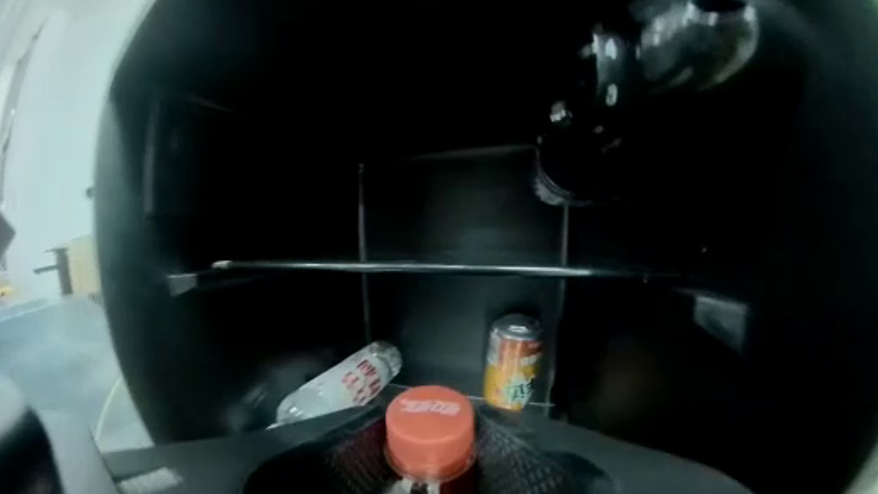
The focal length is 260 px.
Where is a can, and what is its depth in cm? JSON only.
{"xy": [511, 364], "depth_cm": 26.9}
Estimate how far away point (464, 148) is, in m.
0.296
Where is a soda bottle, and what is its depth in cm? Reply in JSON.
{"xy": [432, 439], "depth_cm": 7.5}
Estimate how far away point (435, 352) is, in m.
0.360
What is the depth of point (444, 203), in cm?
32.1
